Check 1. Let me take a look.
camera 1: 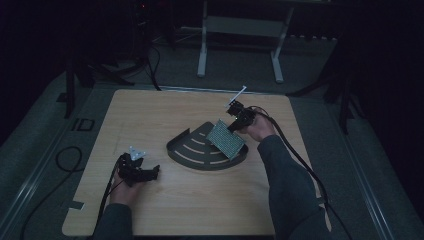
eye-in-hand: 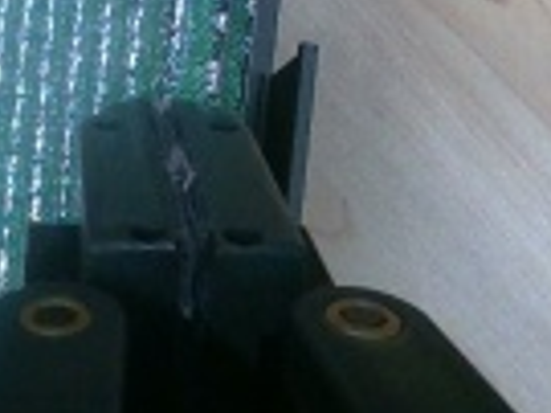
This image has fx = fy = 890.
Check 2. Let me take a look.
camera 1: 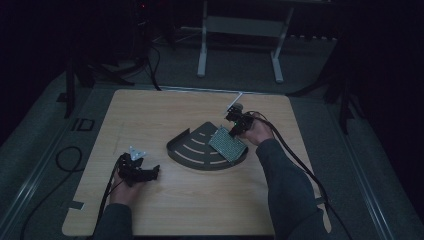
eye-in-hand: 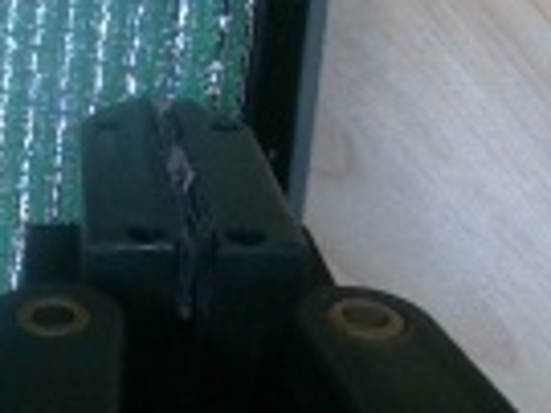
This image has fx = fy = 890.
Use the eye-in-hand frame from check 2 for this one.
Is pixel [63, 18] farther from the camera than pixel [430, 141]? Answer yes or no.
No.
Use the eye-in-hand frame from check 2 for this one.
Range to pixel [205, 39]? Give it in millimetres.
Around 121 millimeters.
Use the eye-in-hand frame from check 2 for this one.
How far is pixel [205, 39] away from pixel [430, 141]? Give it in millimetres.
Around 79 millimeters.
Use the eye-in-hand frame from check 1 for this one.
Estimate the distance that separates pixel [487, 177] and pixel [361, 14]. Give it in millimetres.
Around 47 millimeters.
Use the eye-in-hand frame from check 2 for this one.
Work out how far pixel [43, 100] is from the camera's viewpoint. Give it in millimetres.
Around 138 millimeters.
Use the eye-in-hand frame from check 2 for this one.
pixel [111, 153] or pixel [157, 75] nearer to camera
Pixel [111, 153].
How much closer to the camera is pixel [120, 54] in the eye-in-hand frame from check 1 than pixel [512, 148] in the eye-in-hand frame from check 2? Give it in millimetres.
58 millimeters.
